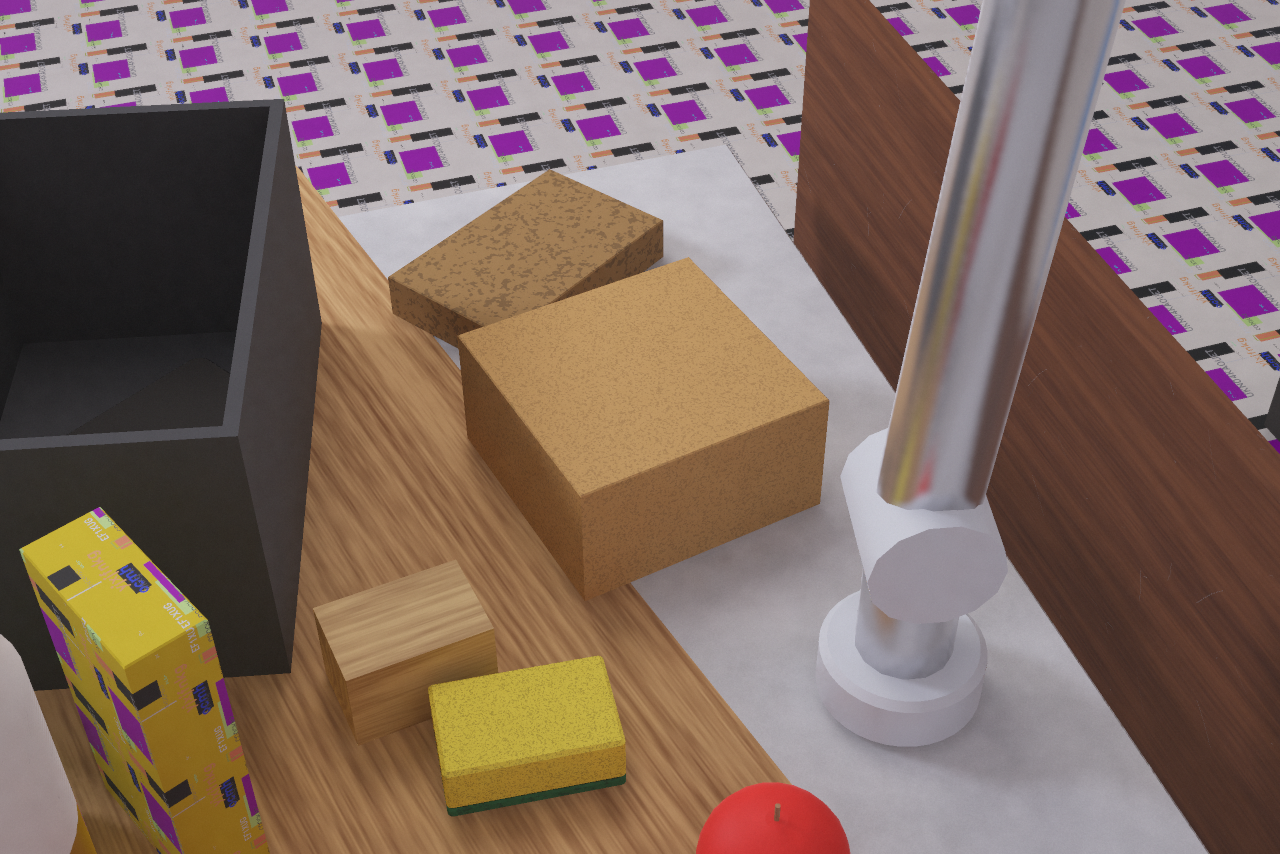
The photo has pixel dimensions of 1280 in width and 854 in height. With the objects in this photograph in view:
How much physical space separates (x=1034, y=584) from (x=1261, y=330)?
1.52 metres

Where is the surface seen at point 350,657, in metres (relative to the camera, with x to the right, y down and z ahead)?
(-0.144, 0.114, 0.833)

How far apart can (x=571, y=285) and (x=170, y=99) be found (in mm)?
2050

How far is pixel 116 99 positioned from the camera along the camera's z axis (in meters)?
2.93

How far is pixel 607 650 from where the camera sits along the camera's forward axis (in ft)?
2.96

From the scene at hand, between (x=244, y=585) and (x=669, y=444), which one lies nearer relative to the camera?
(x=244, y=585)

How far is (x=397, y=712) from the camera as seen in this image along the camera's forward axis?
2.801 feet

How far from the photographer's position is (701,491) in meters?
0.92

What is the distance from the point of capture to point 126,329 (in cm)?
109.4

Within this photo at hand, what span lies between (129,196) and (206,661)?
1.388 feet

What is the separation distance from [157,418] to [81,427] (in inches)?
1.77

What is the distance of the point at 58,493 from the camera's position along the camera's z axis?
0.79m

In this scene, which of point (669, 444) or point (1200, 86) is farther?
point (1200, 86)

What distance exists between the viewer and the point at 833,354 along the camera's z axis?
1.09 metres

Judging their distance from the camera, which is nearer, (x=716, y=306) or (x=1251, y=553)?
(x=1251, y=553)

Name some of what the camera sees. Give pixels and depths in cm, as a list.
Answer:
- box (642, 424): 91.5 cm

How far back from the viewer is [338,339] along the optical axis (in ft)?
3.61

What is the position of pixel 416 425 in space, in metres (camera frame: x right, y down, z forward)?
(-0.138, -0.001, 1.038)
